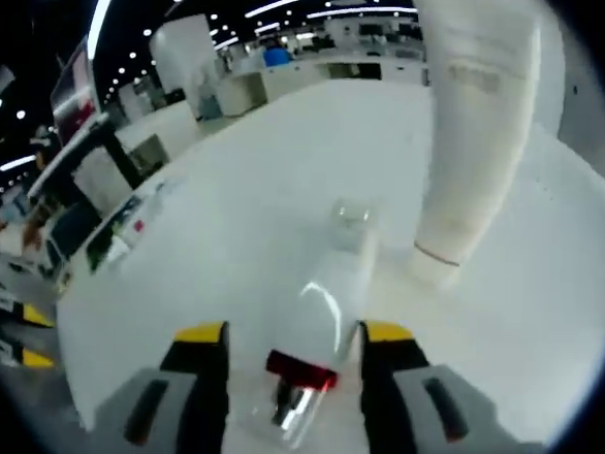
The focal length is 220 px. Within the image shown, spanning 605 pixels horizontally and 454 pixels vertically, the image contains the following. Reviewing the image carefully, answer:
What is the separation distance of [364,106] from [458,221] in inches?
17.24

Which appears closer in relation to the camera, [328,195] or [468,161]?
[468,161]

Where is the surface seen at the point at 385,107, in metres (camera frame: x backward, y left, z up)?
(-0.414, -0.192, 0.271)

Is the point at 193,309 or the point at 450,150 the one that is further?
the point at 193,309

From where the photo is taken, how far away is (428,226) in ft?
0.37

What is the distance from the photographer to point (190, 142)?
168.9 cm

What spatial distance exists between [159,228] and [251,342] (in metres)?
0.20

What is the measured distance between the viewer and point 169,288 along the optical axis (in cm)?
17.3

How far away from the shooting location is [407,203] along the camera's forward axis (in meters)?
0.20

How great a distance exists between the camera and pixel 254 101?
10.658 feet

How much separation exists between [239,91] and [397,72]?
8.403 ft

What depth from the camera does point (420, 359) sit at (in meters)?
0.07

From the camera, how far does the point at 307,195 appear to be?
0.764ft

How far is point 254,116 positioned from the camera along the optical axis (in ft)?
1.66

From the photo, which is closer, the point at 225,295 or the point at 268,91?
the point at 225,295

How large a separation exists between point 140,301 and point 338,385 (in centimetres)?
19.6

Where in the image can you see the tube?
(470, 116)

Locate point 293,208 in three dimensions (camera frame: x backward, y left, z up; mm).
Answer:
(-221, 9, 19)
